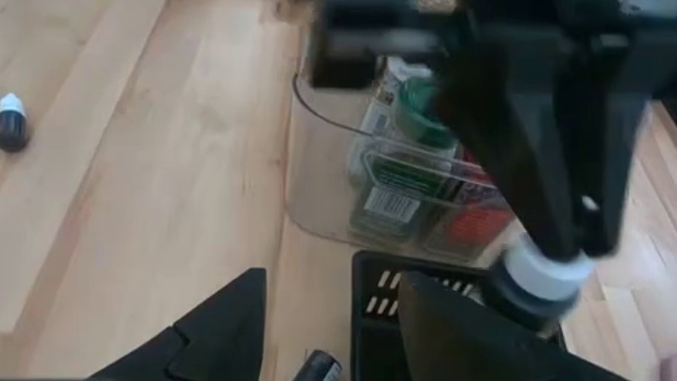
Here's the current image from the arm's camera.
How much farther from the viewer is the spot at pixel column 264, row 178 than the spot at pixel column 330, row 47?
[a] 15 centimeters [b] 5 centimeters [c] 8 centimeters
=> a
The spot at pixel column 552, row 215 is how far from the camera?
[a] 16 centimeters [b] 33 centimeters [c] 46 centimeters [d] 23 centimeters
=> a
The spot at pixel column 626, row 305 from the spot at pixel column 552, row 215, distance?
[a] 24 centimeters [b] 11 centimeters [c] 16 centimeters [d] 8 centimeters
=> a
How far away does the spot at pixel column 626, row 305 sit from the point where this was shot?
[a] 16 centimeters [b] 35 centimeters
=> b
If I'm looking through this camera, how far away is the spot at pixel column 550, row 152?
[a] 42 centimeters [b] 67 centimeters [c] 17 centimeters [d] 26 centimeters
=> c
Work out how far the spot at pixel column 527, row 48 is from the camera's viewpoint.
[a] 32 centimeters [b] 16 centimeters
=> b
